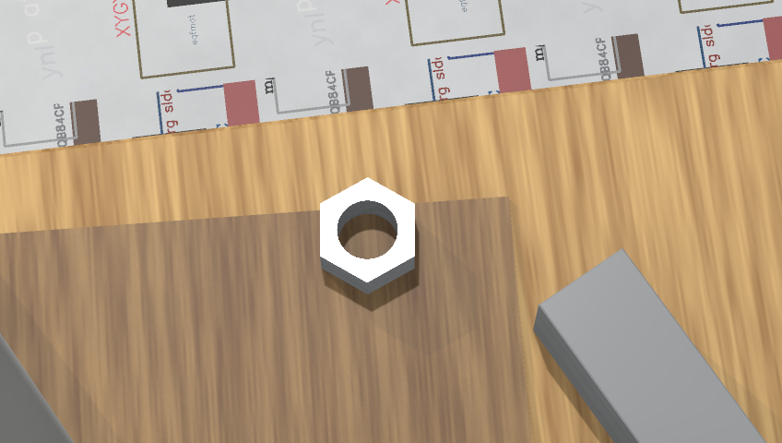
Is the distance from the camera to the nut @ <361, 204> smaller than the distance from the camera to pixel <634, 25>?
Yes.
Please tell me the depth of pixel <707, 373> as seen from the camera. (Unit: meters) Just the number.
0.83
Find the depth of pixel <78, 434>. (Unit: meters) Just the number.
0.86
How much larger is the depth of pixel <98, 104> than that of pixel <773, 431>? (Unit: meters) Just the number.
0.70
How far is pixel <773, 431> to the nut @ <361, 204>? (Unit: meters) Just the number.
0.16
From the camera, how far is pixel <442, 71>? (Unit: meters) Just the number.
1.57
